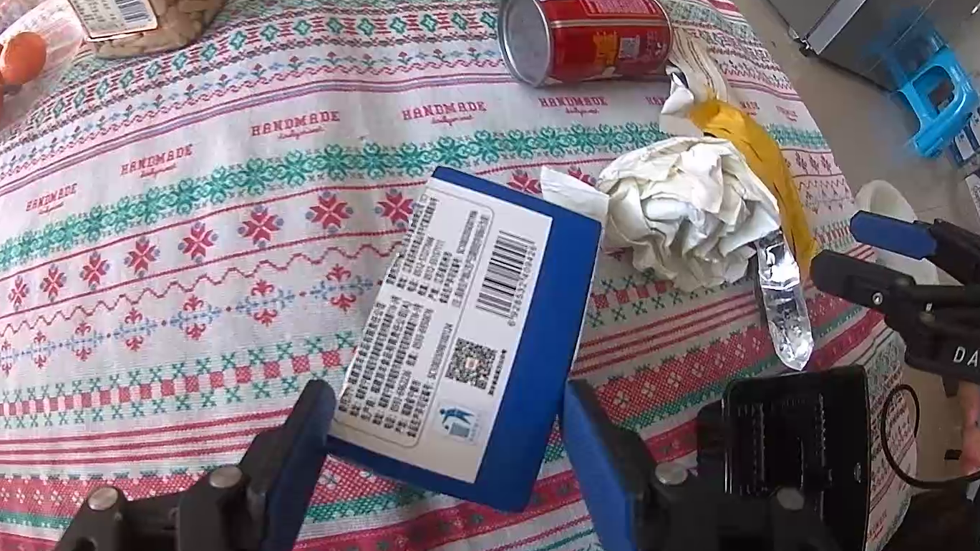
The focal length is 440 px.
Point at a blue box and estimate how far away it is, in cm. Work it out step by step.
Position in the image: (450, 397)
Edges: (373, 306), (568, 372)
Span in pixels = √((568 - 373)² + (372 - 306)²) = 206 px
Physical span ≈ 5.5 cm
Depth = focal length × physical span / span in pixels = 440 × 5.5 / 206 = 11.7 cm
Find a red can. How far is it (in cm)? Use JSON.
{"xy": [558, 36], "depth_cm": 17.0}
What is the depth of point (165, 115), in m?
0.176
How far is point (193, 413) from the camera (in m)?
0.137
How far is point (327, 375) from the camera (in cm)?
14.7
